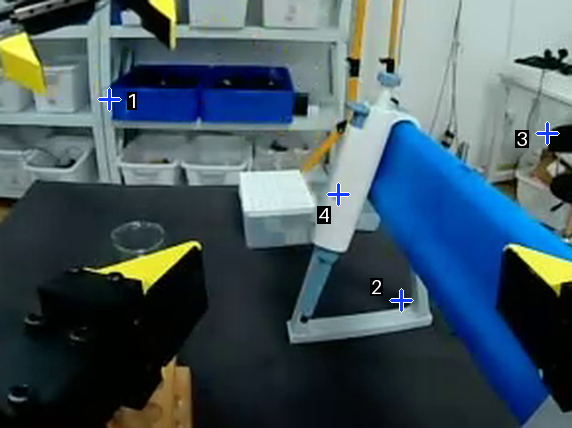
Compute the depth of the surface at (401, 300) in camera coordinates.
1.7 feet
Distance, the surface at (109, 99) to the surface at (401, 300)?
5.6 feet
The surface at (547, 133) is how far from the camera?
8.4 feet
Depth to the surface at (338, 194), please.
1.0 feet
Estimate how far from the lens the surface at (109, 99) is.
5.8 feet
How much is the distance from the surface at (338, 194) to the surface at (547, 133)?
9.7 feet
